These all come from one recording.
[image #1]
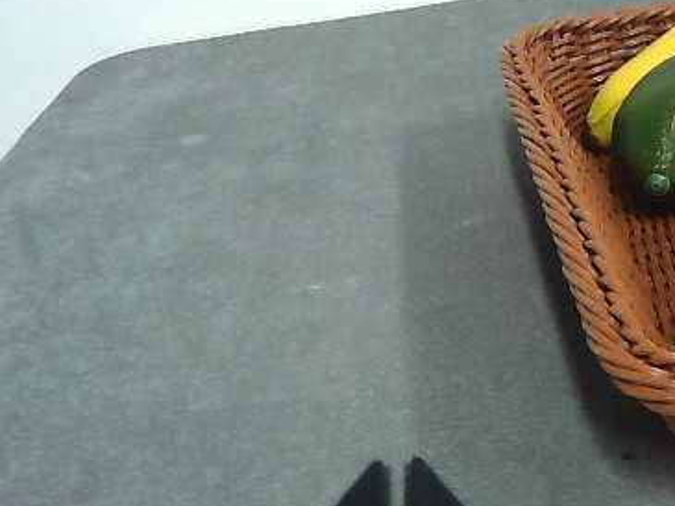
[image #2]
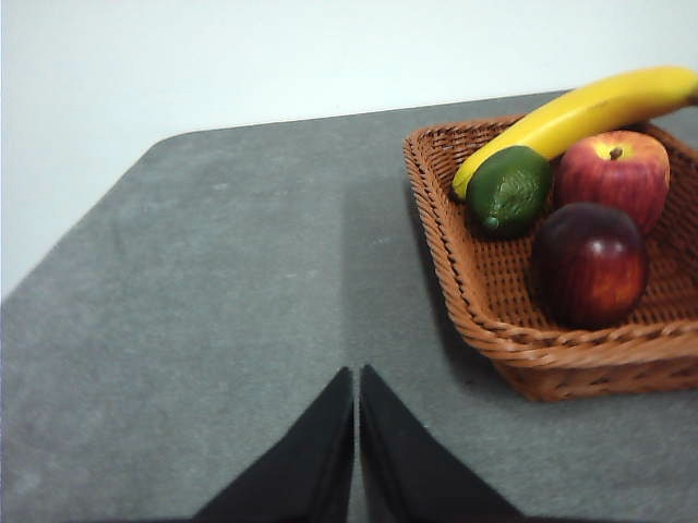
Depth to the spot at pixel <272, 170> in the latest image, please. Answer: Its depth is about 22 inches.
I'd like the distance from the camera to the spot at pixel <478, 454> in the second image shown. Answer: That's 9 inches.
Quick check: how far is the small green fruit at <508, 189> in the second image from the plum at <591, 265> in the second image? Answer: Approximately 4 inches.
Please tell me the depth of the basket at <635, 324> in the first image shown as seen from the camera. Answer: About 9 inches.
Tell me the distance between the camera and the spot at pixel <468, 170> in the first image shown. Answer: Around 18 inches.
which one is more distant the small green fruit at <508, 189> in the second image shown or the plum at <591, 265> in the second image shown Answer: The small green fruit is further.
